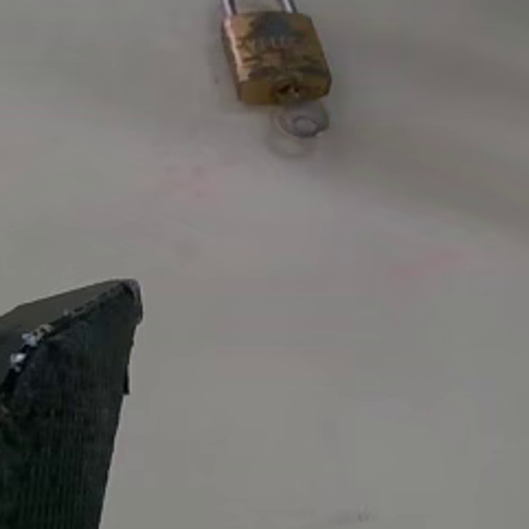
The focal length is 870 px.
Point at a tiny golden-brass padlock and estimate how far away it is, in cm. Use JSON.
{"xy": [275, 53], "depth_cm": 20.4}
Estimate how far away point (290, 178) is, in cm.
19.1
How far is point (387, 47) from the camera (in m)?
0.22
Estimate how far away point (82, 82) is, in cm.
19.4
